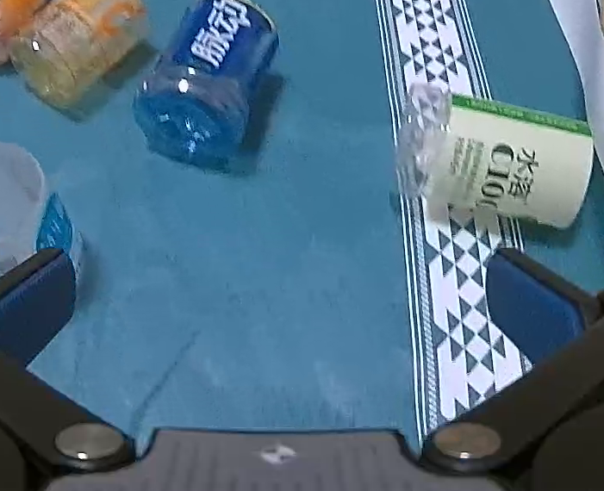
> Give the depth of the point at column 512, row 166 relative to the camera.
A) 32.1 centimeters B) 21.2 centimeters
A
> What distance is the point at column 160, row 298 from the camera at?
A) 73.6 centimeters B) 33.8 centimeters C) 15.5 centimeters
B
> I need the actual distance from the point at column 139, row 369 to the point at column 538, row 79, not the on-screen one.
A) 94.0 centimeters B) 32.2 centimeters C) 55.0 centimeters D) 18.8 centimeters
B
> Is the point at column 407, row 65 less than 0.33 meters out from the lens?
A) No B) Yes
A
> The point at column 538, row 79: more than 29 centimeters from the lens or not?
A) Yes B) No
A
